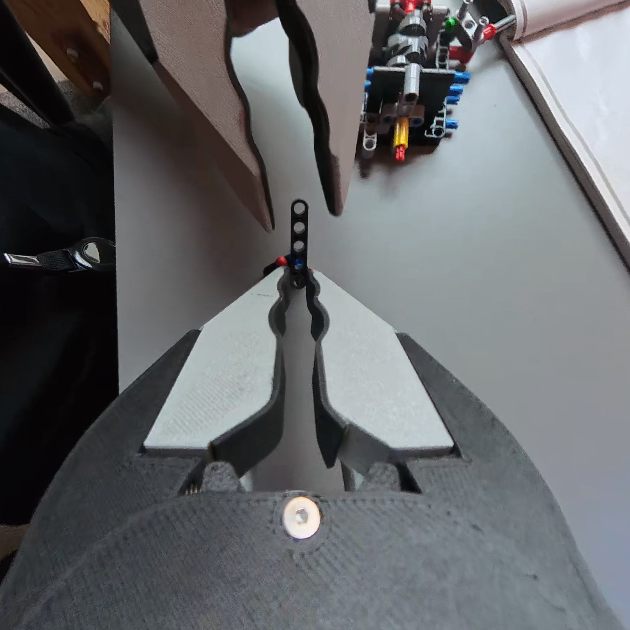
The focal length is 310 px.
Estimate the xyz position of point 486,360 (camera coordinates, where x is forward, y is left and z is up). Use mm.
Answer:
(174, -91, -23)

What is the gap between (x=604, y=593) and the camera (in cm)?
16.0

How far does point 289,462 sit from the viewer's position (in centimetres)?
16.8

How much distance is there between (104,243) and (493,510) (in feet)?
0.81

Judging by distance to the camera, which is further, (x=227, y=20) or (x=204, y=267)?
(x=204, y=267)

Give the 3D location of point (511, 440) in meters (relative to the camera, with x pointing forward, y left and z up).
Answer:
(0.069, -0.041, -0.026)

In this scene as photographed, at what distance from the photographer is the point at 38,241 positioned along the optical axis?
0.598 feet

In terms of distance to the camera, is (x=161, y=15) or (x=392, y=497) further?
(x=161, y=15)

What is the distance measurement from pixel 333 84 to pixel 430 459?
114 mm

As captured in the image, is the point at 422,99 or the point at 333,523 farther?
the point at 422,99

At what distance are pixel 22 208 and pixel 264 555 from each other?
0.770 feet

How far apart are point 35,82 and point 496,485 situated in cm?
55.1

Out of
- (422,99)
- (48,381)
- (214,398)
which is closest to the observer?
(214,398)

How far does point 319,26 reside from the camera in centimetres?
9.5

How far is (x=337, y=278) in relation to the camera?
0.18m

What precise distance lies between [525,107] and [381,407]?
0.22 meters

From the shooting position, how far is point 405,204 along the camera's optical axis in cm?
18.6

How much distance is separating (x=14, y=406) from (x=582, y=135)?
0.36 meters

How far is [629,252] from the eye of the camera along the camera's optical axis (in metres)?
0.18

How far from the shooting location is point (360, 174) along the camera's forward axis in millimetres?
189

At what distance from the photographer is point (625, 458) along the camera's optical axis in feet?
0.55

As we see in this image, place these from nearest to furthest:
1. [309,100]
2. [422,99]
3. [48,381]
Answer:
[309,100]
[422,99]
[48,381]

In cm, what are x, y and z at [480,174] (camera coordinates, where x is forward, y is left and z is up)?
(18.8, -9.8, 8.4)
